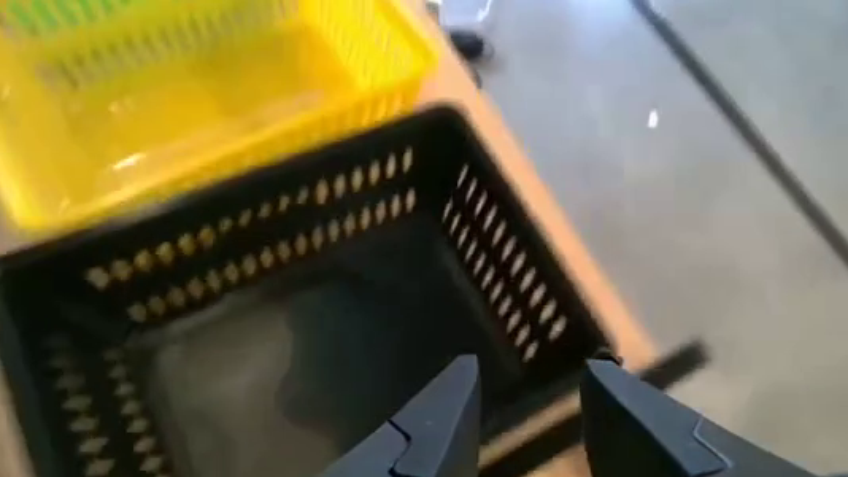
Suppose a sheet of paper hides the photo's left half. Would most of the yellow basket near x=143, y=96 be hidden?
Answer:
yes
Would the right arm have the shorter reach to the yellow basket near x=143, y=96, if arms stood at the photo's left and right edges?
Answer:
no
